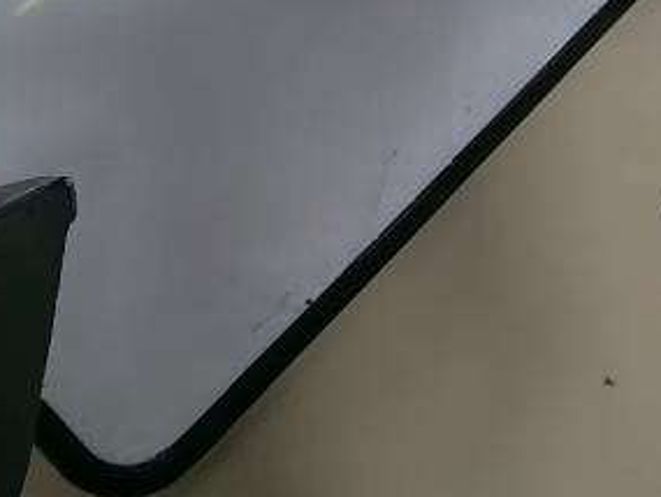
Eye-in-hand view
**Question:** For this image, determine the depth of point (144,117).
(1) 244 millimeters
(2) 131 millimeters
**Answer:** 2

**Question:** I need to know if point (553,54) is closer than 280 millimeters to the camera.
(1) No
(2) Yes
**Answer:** 2

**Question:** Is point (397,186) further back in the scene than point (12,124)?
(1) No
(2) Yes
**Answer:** 2

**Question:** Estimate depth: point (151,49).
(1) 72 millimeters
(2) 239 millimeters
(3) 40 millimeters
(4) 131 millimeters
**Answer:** 4

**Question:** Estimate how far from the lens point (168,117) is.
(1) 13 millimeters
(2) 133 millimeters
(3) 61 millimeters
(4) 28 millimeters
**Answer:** 2

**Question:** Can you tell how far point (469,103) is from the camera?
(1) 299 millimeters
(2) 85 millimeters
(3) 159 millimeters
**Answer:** 3

